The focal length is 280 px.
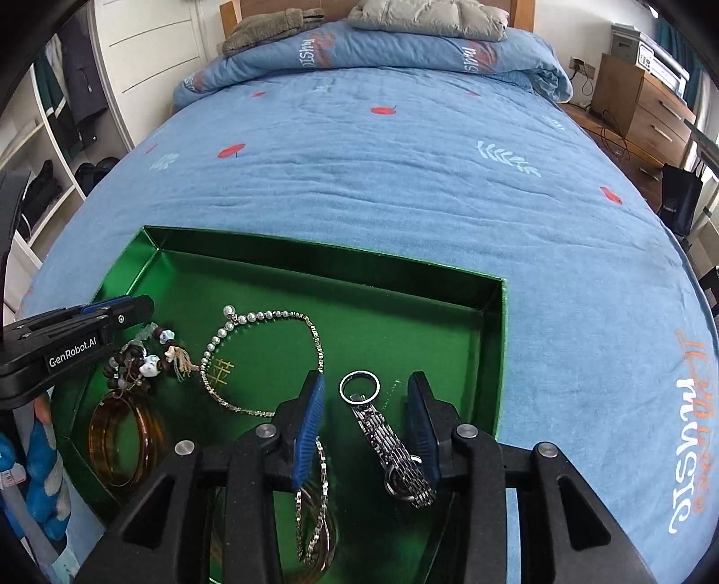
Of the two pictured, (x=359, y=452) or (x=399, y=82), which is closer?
(x=359, y=452)

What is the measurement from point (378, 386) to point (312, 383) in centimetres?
4.4

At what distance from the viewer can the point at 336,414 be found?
5.39 inches

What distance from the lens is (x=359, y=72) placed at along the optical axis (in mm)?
607

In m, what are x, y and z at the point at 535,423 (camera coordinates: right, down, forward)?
(0.097, 0.067, 0.127)

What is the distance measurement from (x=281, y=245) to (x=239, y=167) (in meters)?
0.22

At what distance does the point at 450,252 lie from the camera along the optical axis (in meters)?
0.20

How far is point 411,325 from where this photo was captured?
0.16 m

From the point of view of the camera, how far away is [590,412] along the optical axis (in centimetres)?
12.5

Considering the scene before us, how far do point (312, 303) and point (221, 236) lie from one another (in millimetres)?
84

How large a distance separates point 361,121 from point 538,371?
1.313ft

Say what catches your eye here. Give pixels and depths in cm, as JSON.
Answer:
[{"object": "keychain", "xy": [382, 431], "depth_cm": 12.1}, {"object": "green tray", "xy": [315, 256], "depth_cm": 16.6}]

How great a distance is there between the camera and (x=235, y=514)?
0.144 ft

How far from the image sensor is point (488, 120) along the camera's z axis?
1.253ft

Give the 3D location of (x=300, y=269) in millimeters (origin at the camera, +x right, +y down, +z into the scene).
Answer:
(-44, -25, 180)

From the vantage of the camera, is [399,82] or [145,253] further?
[399,82]

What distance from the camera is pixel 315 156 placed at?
0.29 meters
